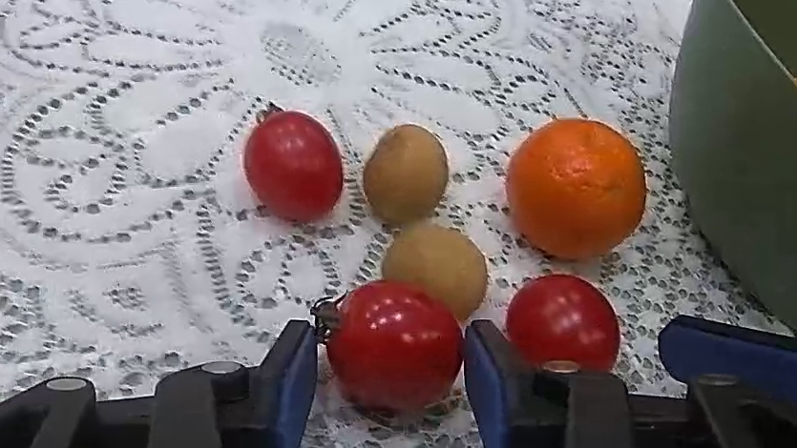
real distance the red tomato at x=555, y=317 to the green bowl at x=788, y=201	3.2 in
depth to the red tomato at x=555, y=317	6.8 in
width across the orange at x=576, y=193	1.7 in
